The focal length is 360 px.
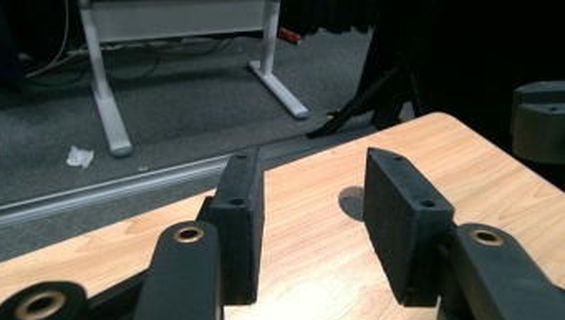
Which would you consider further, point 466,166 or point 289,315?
point 466,166

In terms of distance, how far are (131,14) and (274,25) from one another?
0.60 m

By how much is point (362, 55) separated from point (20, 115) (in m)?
1.76

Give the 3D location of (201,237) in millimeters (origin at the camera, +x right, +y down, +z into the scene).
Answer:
(-16, 15, 68)

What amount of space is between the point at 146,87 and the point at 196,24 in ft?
1.18

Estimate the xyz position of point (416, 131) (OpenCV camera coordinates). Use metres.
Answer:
(0.184, -0.039, 0.495)

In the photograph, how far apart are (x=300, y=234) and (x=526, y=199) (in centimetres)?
28.3

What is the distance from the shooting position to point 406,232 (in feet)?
0.26

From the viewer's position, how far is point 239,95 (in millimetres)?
1638

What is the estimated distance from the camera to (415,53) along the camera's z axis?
52.40 inches

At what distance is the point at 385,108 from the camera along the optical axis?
57.04 inches

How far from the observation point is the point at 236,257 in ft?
0.26

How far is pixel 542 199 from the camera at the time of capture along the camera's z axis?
0.43 metres

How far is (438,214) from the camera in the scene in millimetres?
74

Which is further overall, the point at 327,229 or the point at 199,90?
the point at 199,90

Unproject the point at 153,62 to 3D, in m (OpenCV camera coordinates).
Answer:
(-0.637, -0.482, 1.753)

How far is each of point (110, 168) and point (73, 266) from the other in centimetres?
100.3

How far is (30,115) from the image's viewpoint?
4.421 feet

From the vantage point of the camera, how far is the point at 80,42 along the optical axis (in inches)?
63.08

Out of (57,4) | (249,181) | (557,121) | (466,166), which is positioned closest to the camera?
(249,181)

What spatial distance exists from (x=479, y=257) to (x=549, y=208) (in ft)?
1.49

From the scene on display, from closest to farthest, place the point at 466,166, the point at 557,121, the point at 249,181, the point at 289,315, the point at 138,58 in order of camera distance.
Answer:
the point at 249,181 < the point at 557,121 < the point at 289,315 < the point at 466,166 < the point at 138,58

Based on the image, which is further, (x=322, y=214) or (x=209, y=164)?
(x=209, y=164)
